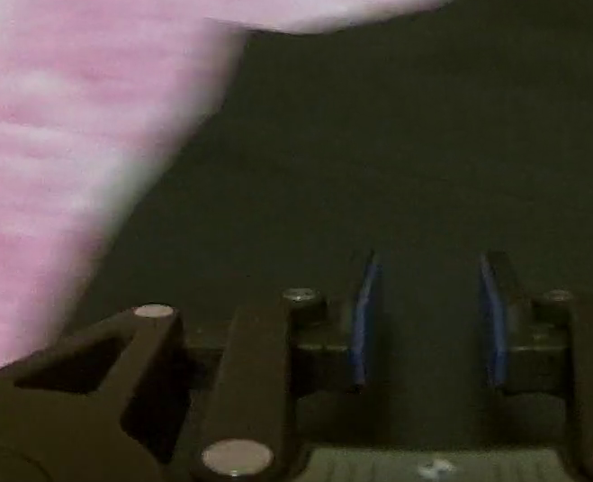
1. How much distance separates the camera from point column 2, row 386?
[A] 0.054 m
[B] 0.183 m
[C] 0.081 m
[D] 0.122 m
[C]
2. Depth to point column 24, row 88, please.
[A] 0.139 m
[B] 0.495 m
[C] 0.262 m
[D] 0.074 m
[C]
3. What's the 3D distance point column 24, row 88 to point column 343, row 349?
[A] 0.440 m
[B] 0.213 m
[B]
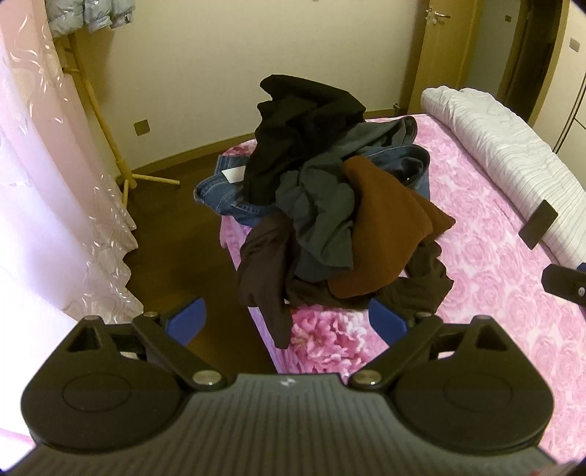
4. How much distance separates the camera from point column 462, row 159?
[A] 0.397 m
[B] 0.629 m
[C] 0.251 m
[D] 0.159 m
[B]
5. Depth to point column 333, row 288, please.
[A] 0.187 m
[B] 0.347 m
[B]
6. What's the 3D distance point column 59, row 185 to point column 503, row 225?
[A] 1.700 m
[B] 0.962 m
[B]
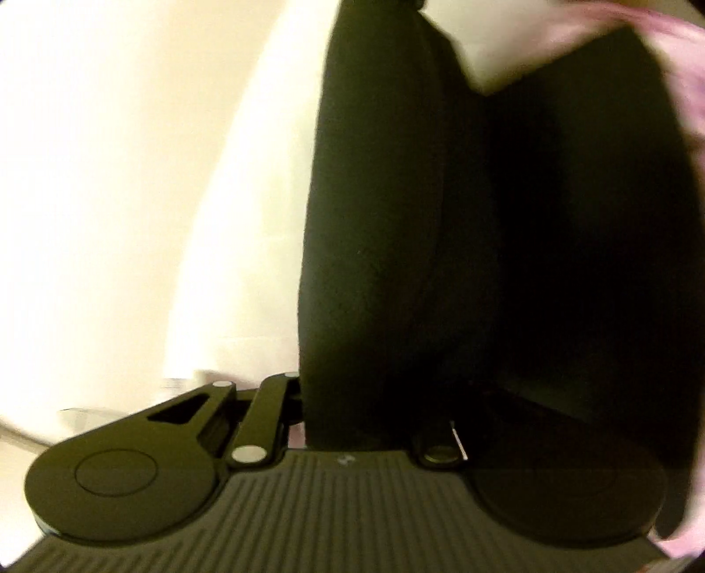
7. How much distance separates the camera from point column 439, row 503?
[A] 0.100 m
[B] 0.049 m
[B]
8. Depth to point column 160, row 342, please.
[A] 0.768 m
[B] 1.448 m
[A]
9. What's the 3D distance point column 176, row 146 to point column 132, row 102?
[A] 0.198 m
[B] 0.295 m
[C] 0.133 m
[C]
